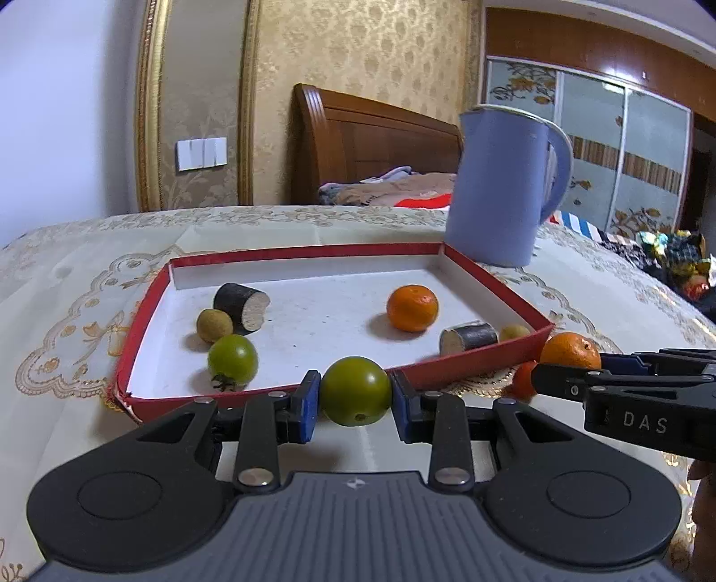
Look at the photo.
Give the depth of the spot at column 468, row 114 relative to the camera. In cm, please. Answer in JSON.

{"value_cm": 41.7}

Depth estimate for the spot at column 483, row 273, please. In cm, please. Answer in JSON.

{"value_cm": 33.8}

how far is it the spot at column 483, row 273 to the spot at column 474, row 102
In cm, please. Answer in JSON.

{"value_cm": 306.2}

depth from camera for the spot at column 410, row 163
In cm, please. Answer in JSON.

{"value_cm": 180.5}

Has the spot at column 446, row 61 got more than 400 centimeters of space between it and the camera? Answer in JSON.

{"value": false}

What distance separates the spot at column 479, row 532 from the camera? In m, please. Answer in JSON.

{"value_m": 0.043}

